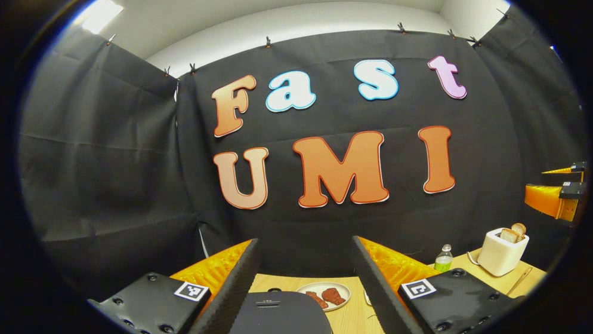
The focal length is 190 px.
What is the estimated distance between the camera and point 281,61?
2.857 feet

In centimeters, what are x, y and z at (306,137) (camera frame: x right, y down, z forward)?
(4.3, -13.9, 77.6)

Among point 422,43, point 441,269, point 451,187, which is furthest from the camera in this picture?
point 422,43

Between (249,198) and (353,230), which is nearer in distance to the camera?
(353,230)

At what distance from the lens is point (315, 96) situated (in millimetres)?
781

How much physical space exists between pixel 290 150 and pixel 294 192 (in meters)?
0.20

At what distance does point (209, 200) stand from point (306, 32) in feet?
4.22

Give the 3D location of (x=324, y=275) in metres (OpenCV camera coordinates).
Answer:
(0.123, 0.554, 0.719)

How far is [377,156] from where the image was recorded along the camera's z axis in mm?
664

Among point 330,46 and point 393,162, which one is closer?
point 393,162

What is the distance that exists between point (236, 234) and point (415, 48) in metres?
1.44

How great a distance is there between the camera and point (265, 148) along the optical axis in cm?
83.7

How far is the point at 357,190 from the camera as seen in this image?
0.69 meters

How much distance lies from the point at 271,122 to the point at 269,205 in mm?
424

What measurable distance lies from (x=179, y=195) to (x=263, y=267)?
2.066ft

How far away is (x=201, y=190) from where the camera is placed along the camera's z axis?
0.98m

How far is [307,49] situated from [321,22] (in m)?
0.40

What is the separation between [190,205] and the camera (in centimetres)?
97.6

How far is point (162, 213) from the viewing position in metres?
0.75

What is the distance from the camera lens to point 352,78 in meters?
0.73

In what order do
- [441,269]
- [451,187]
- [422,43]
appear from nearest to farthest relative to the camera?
[441,269] < [451,187] < [422,43]

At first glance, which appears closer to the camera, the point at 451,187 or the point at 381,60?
the point at 451,187

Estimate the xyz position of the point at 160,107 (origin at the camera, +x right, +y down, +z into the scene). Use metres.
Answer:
(-0.822, -0.394, 0.875)
